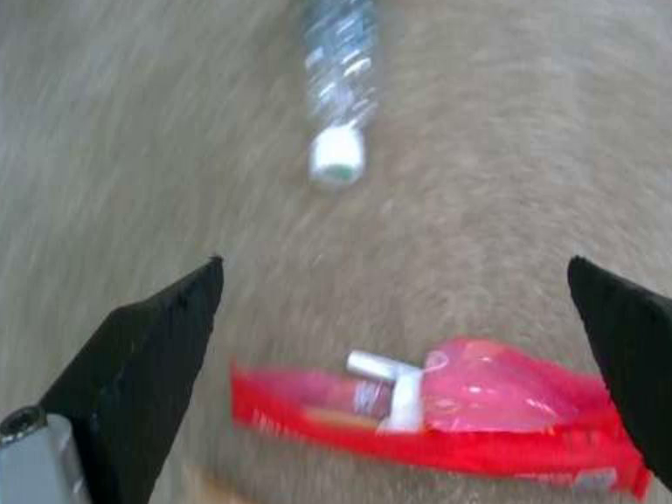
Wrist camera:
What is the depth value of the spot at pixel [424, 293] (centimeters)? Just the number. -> 29.3
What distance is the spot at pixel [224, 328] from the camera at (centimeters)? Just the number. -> 30.1
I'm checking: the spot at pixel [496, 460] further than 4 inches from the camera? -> yes
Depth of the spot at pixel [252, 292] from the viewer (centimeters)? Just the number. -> 30.9
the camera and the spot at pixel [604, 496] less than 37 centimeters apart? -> yes
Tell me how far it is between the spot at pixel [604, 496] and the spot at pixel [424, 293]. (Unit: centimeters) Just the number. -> 14.2
